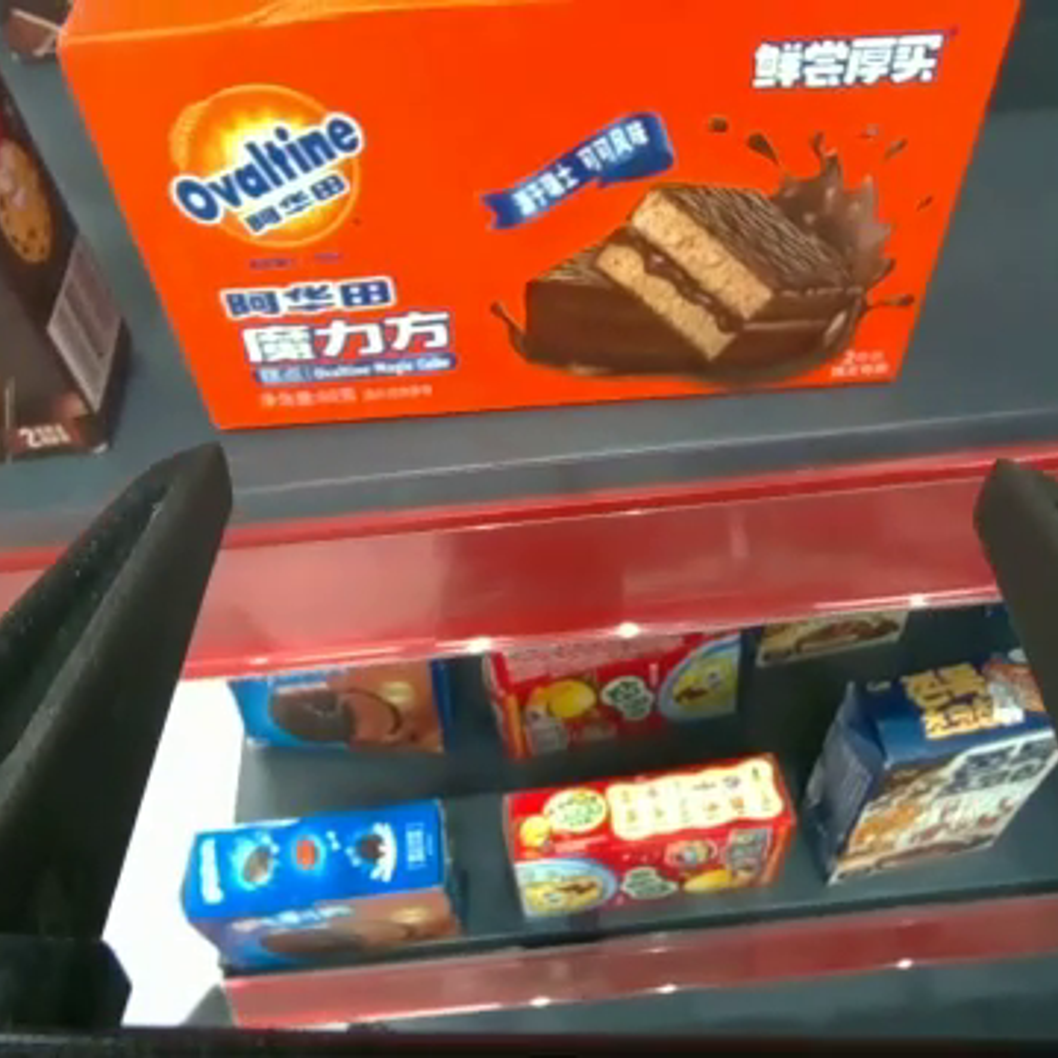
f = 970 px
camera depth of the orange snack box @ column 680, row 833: 408 mm.
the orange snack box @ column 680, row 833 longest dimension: 122 mm.
